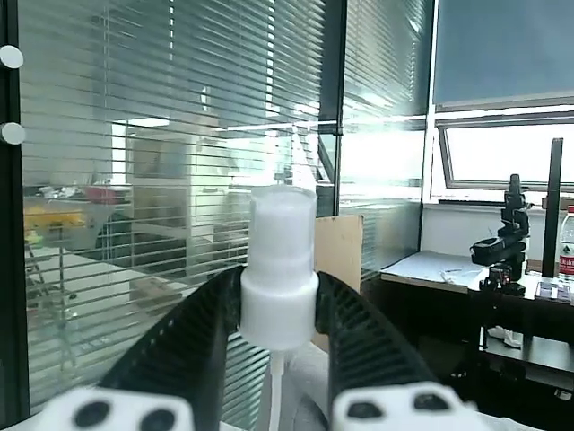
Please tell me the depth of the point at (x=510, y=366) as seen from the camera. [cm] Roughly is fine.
101 cm
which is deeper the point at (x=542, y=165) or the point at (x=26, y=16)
The point at (x=542, y=165)
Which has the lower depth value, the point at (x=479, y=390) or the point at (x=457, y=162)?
The point at (x=479, y=390)
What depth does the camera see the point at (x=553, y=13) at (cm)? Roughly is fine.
163 cm
